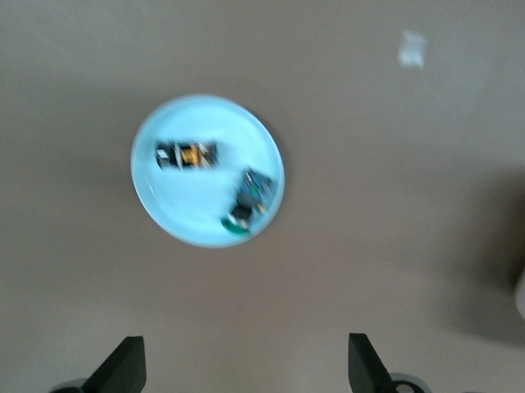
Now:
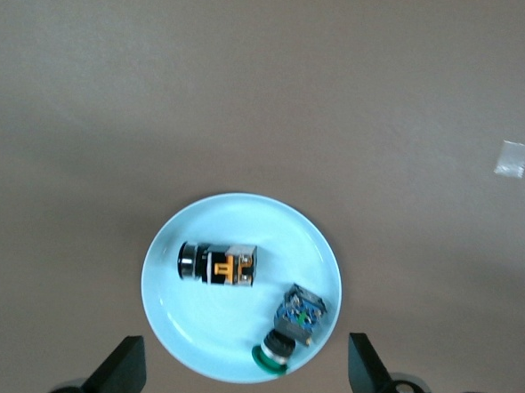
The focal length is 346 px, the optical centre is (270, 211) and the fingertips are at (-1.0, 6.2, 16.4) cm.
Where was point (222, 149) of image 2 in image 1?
[179, 62]
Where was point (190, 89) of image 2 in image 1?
[147, 14]
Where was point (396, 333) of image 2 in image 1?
[332, 202]
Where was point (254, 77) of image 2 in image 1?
out of view
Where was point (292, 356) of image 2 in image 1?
[253, 223]
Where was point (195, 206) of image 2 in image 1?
[164, 112]
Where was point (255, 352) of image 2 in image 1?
[223, 220]
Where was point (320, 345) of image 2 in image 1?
[273, 214]
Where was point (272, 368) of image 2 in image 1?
[238, 232]
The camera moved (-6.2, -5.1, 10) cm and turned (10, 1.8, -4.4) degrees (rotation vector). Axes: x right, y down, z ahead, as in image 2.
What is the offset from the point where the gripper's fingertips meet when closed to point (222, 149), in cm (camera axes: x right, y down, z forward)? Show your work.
Same point in image 1: (179, 62)
Lens distortion: small
Without the rotation = (179, 62) rotated by (-10, -1.8, 4.4) degrees = (182, 122)
Shift in x = 182 − 222 = -40 px
Pixels from centre = 182 − 270 = -88 px
Depth = (focal length × move right − pixels from centre × move ahead) / shift = (346 × (-6.2) − (-88) × 10) / (-40) = (-2145.2 − (-880)) / (-40) = -1265.2 / (-40) = 31.6 cm
Right of the camera = (x − centre x) × depth / focal length = (222 − 270) × 31.6 / 346 = -4.4 cm
Down from the camera = (y − centre y) × depth / focal length = (149 − 211) × 31.6 / 346 = -5.7 cm
From the fingertips = (right, down, depth) − fingertips = (-4.4, -5.7, 31.6) − (-1.0, 6.2, 16.4) = (-3.4, -11.9, 15.2) cm
Would the fingertips close on that exact spot? no
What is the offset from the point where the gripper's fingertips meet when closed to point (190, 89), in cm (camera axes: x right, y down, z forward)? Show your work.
Same point in image 1: (147, 14)
Lens distortion: small
Without the rotation = (147, 14) rotated by (-10, -1.8, 4.4) degrees = (157, 77)
Shift in x = 157 − 190 = -33 px
Pixels from centre = 157 − 270 = -113 px
Depth = (focal length × move right − pixels from centre × move ahead) / shift = (346 × (-6.2) − (-113) × 10) / (-33) = (-2145.2 − (-1130)) / (-33) = -1015.2 / (-33) = 30.8 cm
Right of the camera = (x − centre x) × depth / focal length = (190 − 270) × 30.8 / 346 = -7.1 cm
Down from the camera = (y − centre y) × depth / focal length = (89 − 211) × 30.8 / 346 = -10.9 cm
From the fingertips = (right, down, depth) − fingertips = (-7.1, -10.9, 30.8) − (-1.0, 6.2, 16.4) = (-6.1, -17.1, 14.4) cm
Would the fingertips close on that exact spot? no
